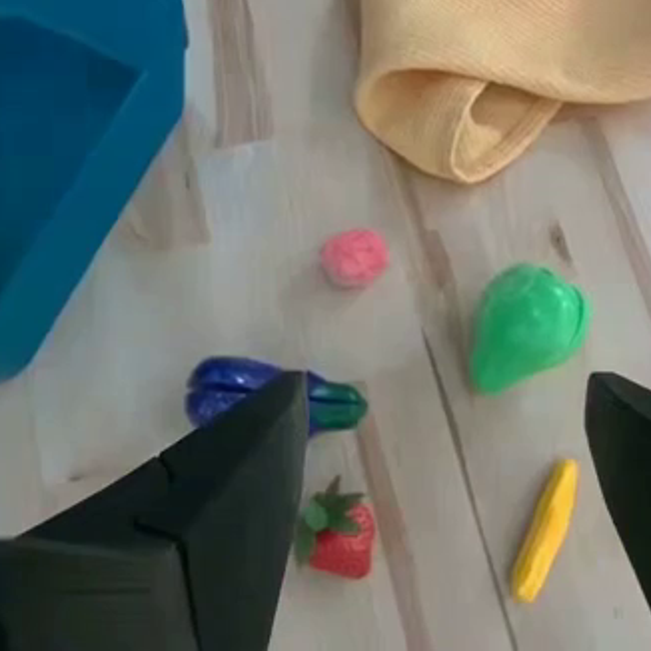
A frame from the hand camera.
- If the picture loses rows of pixels from its top, does the purple eggplant outlast the red strawberry at (336, 530)?
- No.
- Would lifting the yellow banana straight up in the picture leave it on the left side of the image?
- No.
- Sweeping your eyes across the image from right to left, which do you reach first, the red strawberry at (336, 530) or the yellow banana?
- The yellow banana.
- A vertical partition drawn in the image halfway between the red strawberry at (336, 530) and the purple eggplant splits the picture in two. Which part holds the red strawberry at (336, 530): right or left?
- Right.
- Would taping a card over the right half of the image leave the purple eggplant mostly uncovered?
- Yes.
- Turn the image upside down: which of the red strawberry at (336, 530) or the purple eggplant would now appear higher?
- The red strawberry.
